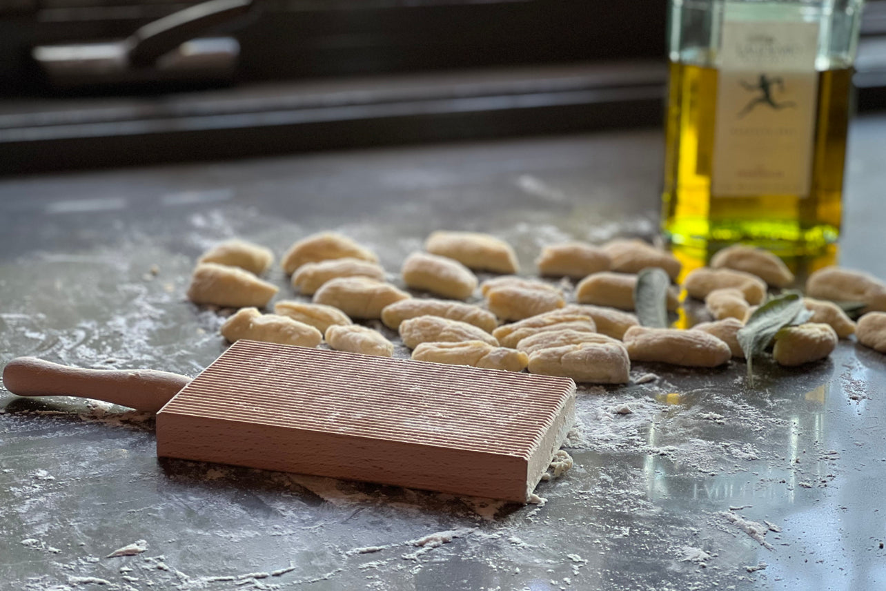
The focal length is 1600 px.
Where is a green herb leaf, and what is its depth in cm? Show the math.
Position in the image: (768, 326)
Endpoints: (744, 357), (796, 293)
Size in the image = sqrt((796 - 744)^2 + (357 - 293)^2) = 82 px
Real size ≈ 2.9 cm
Distance from the camera = focal length * real size / size in the image = 1600 * 2.9 / 82 = 56.6 cm
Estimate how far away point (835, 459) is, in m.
0.494
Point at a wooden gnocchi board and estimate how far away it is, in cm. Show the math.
Position in the image: (370, 418)
Endpoints: (164, 407), (564, 432)
Size in the image = sqrt((564 - 164)^2 + (432 - 407)^2) = 401 px
Real size ≈ 12.2 cm
Distance from the camera = focal length * real size / size in the image = 1600 * 12.2 / 401 = 48.7 cm
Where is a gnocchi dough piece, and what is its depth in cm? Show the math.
Position in the image: (437, 310)
Endpoints: (382, 310), (495, 315)
Size in the image = sqrt((495 - 382)^2 + (315 - 310)^2) = 113 px
Real size ≈ 4.1 cm
Distance from the camera = focal length * real size / size in the image = 1600 * 4.1 / 113 = 58.1 cm
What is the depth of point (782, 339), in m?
0.557
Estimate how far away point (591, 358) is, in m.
0.535
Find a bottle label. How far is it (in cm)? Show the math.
Position in the image: (766, 109)
Endpoints: (758, 194), (773, 22)
Size in the image = sqrt((773 - 758)^2 + (194 - 22)^2) = 173 px
Real size ≈ 7.1 cm
Distance from the camera = focal length * real size / size in the image = 1600 * 7.1 / 173 = 65.7 cm
